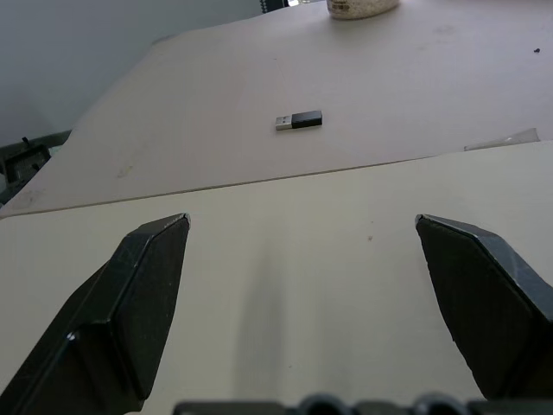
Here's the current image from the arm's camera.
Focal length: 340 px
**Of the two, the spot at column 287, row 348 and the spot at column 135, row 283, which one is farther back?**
spot at column 287, row 348

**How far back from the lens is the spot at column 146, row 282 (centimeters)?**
6.9

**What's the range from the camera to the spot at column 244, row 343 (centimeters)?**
14.2

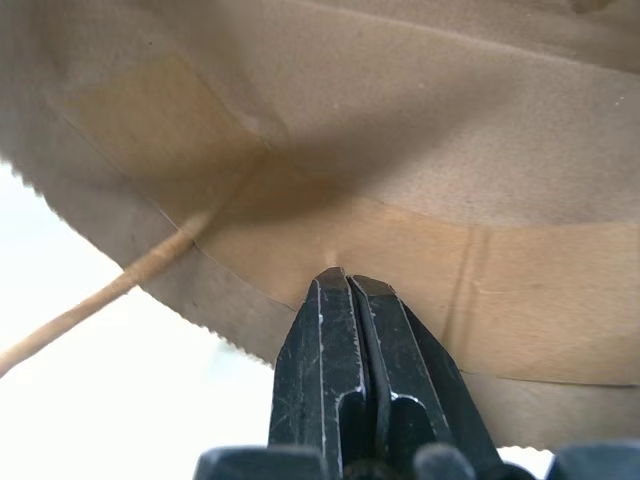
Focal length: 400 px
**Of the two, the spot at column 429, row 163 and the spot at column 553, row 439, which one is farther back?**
spot at column 429, row 163

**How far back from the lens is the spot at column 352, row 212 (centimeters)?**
12.0

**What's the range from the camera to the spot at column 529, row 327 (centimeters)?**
9.8

